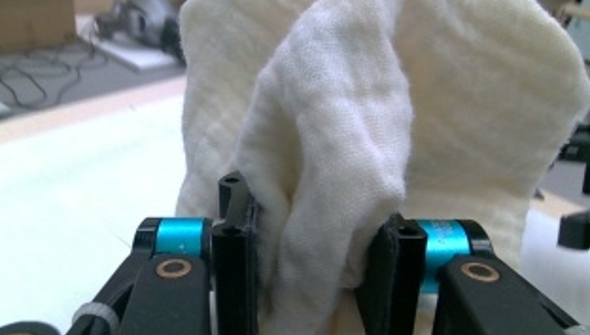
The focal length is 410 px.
(1) Give me the depth of pixel x=505, y=25.
Solution: Estimated at 97 mm.
(2) Does pixel x=224, y=12 or pixel x=475, y=127 sit farther from the camera?
Solution: Farther: pixel x=224, y=12
(3) I need the depth offset of pixel x=445, y=169 relative to pixel x=413, y=334, please.
Solution: Something like 24 mm.
(4) Can you tell how far pixel x=515, y=12 is from the camera?
Solution: Around 97 mm.
(5) Can you estimate how far pixel x=224, y=12 is from pixel x=403, y=282?
Solution: Straight line: 90 mm.
(6) How far back from the lens is pixel x=403, y=282?
Solution: It's about 80 mm away.
